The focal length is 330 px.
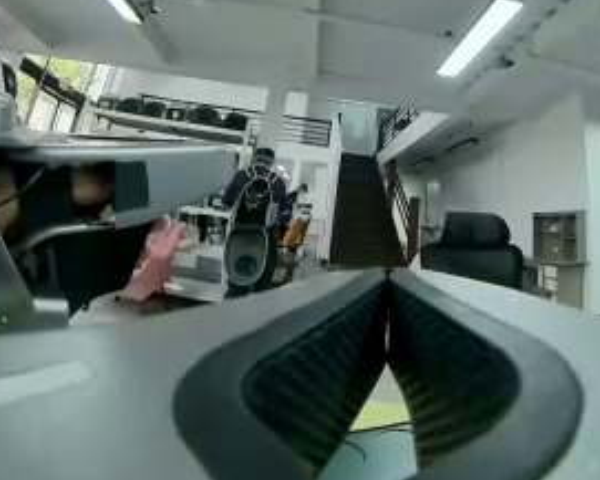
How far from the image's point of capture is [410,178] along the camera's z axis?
21.012 ft

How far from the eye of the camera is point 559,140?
312.8 cm

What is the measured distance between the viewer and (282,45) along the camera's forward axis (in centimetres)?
314.5

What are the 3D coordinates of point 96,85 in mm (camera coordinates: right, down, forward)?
(-5208, -3297, 7504)

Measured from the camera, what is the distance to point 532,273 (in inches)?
134.34

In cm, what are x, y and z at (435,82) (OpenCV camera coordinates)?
(156.3, -179.6, 343.1)

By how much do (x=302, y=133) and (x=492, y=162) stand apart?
351.5 cm

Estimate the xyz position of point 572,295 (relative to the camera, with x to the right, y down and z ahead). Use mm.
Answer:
(2776, 828, 3015)

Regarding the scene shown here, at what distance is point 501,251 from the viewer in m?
1.401

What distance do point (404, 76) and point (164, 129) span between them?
2.769m

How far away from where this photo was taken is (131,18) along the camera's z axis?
7.900 feet

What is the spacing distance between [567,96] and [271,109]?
11.997 ft

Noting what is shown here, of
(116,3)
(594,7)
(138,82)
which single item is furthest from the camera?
(138,82)

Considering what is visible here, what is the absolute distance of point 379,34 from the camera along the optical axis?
2601 mm

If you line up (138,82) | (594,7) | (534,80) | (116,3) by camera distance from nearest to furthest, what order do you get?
1. (594,7)
2. (116,3)
3. (534,80)
4. (138,82)

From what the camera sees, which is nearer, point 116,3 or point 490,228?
point 490,228

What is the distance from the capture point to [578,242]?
2.991m

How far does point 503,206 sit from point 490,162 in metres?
0.743

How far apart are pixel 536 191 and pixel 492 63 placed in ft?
6.028

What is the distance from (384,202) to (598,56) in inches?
170.92

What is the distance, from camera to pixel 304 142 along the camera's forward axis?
626.2cm

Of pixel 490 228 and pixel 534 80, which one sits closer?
pixel 490 228
